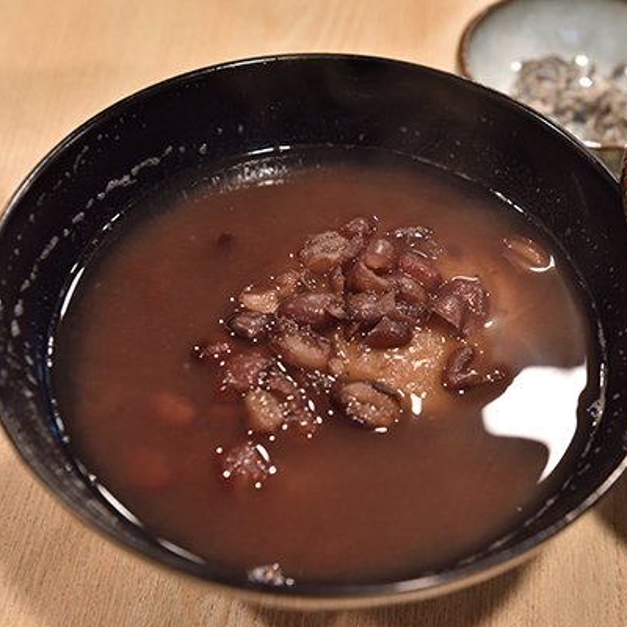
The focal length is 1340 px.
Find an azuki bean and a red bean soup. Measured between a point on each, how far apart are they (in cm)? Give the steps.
Azuki bean: at (369, 405), depth ≈ 24.4 cm
Red bean soup: at (325, 364), depth ≈ 25.1 cm
Offset in the image plane ≈ 1.1 cm
Depth offset = 25.1 − 24.4 = 0.7 cm
Total distance = √(offset in the image plane² + depth offset²) = √(1.1² + 0.7²) = 1.3 cm
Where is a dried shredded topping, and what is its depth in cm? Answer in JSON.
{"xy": [583, 96], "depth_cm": 35.3}
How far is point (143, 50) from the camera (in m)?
0.354
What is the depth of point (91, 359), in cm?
25.3
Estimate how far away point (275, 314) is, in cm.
25.8
